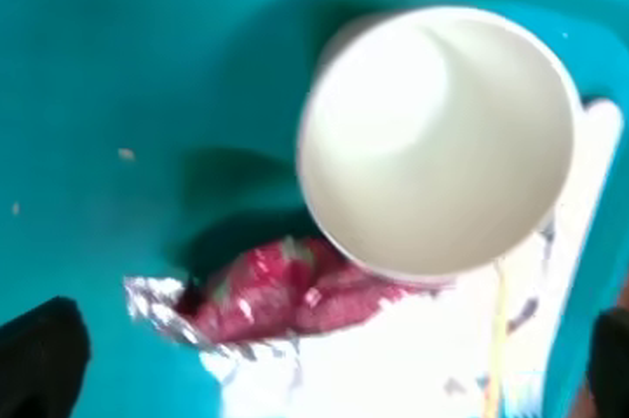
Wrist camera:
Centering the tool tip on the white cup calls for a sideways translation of 3.9 cm to the right.
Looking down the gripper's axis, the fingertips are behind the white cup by 12.8 cm.
